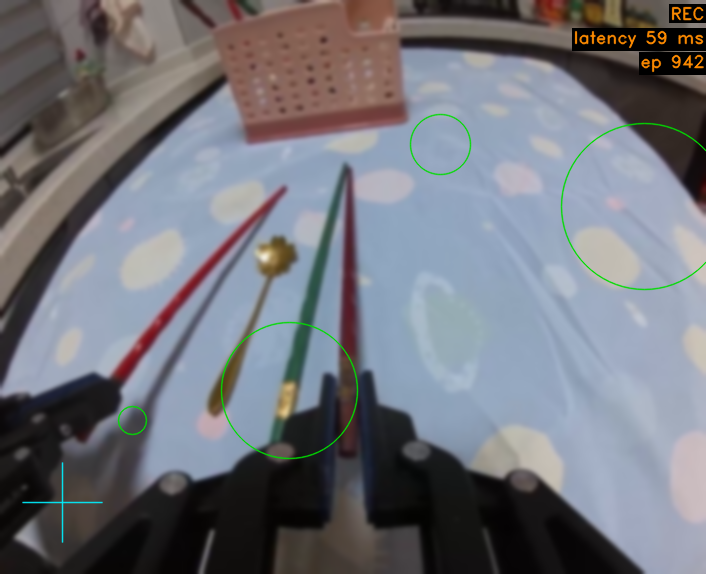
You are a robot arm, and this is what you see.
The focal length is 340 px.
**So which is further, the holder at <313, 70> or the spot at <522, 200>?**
That's the holder at <313, 70>.

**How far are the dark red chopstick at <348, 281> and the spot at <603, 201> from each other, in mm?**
Just about 214 mm.

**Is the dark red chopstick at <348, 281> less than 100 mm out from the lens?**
nope

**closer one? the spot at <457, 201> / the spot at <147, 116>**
The spot at <457, 201>, I think.

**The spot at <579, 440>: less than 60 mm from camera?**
nope

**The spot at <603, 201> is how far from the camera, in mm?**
Close to 217 mm.

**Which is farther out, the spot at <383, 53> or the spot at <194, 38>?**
The farther one is the spot at <194, 38>.

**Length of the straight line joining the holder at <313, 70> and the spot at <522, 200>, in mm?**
About 229 mm.

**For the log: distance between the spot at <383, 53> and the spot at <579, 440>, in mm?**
342 mm

